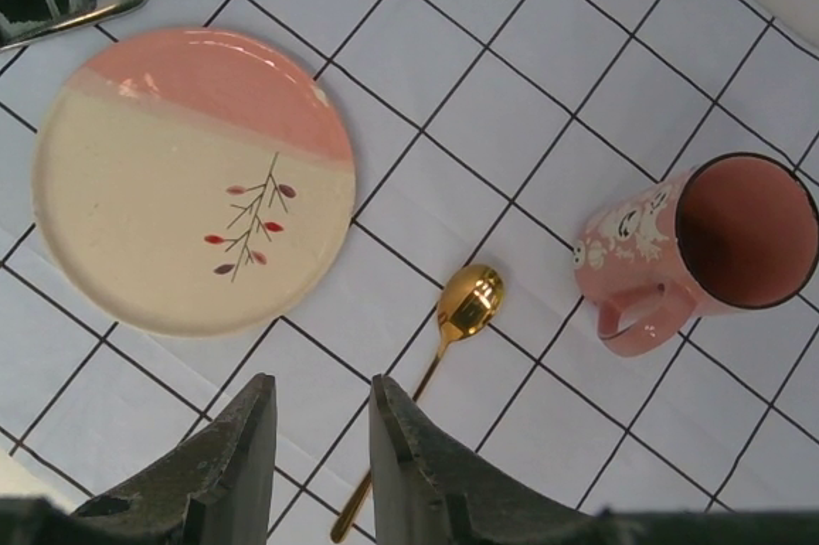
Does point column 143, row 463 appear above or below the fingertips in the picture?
below
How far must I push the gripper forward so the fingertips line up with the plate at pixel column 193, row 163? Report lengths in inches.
10.0 inches
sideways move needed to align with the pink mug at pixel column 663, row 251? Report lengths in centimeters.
right: 18.5 centimeters
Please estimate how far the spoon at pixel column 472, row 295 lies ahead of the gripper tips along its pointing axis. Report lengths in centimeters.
18.4 centimeters
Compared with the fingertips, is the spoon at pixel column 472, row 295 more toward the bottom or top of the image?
top
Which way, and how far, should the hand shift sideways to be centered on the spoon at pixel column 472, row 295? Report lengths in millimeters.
right: 97 millimeters
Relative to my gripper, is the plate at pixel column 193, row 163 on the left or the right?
left
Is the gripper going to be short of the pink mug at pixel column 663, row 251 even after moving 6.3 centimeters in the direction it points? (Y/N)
Y
